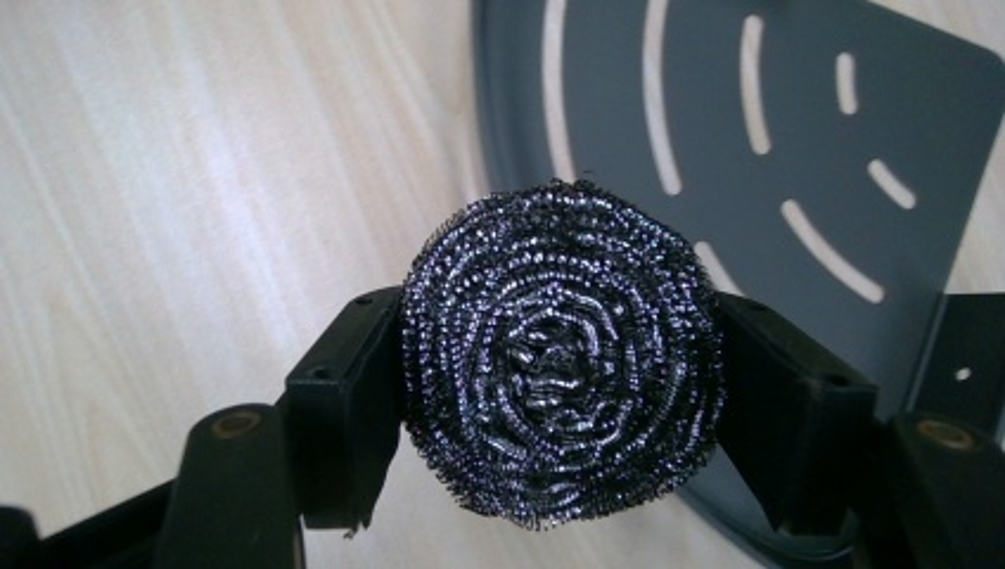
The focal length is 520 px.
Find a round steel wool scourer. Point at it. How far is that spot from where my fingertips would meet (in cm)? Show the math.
Where the fingertips would meet: pixel (542, 314), depth ≈ 11.2 cm
Round steel wool scourer: pixel (562, 340), depth ≈ 7.9 cm
Ahead = object depth − fingertip depth = 7.9 − 11.2 = -3.3 cm
Right of the fingertips ≈ 0.1 cm
Down from the fingertips ≈ 0.2 cm
Distance = √(ahead² + right² + down²) = √((-3.3)² + 0.1² + 0.2²) = 3.3 cm
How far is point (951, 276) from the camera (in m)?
0.209
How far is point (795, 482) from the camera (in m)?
0.069
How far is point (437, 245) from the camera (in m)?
0.083
